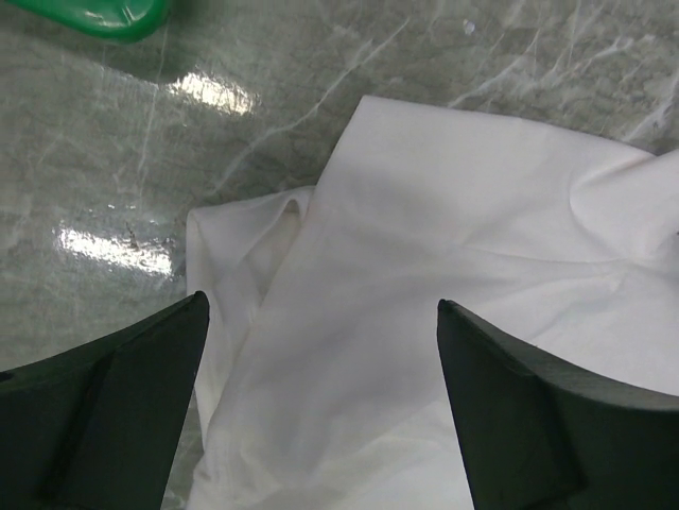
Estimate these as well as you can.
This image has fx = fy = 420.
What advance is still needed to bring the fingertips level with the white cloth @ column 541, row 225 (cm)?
9.3
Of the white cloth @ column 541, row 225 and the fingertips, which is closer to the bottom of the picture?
the fingertips
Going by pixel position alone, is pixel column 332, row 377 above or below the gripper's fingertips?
below
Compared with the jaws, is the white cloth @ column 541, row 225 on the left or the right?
right
